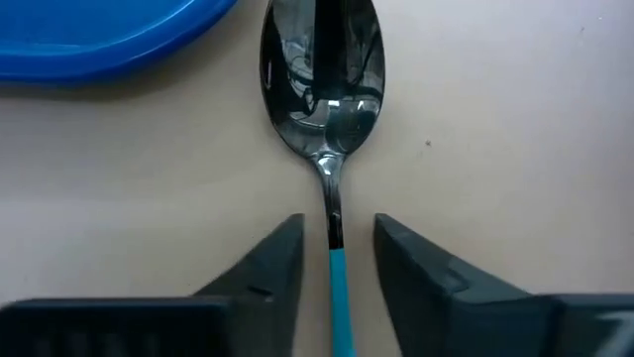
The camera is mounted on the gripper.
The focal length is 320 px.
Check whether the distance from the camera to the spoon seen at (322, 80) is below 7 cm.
No.

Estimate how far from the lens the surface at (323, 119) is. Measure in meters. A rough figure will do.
Around 0.11 m.

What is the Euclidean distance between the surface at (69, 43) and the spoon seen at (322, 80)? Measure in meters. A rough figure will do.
Around 0.09 m.

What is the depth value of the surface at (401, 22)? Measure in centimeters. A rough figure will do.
Around 13 cm.

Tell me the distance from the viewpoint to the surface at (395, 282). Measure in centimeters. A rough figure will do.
Around 9 cm.

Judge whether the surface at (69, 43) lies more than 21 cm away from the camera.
No.

